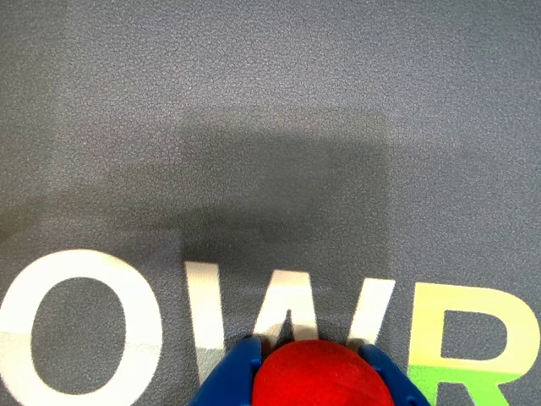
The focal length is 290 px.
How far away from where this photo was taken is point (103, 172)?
0.364ft

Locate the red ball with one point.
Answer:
(319, 375)

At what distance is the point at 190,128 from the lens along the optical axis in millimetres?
113

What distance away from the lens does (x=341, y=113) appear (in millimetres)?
114

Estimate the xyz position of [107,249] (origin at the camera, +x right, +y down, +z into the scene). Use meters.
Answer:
(-0.060, 0.016, 0.109)

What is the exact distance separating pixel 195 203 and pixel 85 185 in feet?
0.136

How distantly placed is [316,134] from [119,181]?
77 mm

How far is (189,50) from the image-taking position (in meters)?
0.115

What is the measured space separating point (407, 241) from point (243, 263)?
63 millimetres

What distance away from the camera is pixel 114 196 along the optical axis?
111 millimetres

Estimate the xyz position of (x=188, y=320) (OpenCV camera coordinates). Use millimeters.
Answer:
(-30, 42, 109)

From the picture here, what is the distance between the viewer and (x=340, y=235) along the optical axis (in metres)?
0.112

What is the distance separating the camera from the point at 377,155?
11.4cm

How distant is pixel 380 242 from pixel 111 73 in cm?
12.2

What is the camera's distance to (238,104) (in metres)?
0.114
